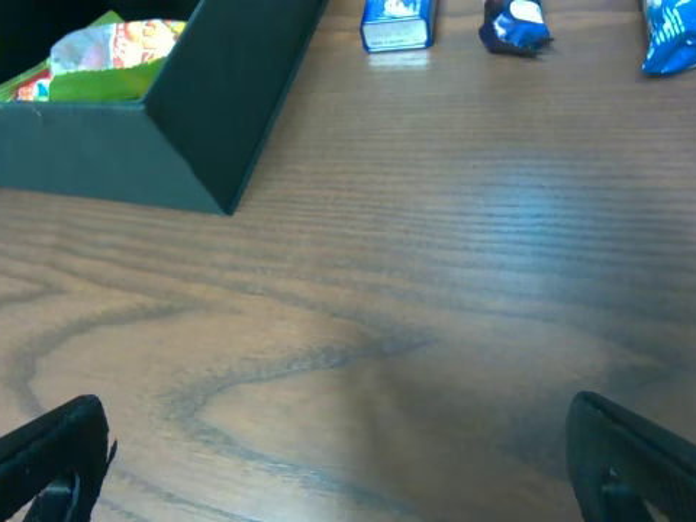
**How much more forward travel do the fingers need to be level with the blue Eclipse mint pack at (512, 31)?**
Approximately 19.0 centimeters.

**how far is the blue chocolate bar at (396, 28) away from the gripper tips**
Approximately 23.8 centimeters.

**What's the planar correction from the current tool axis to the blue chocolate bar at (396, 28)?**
3.6 centimeters to the right and 8.0 centimeters up.

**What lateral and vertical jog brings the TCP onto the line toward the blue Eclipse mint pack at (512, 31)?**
9.1 centimeters to the right and 7.8 centimeters up.

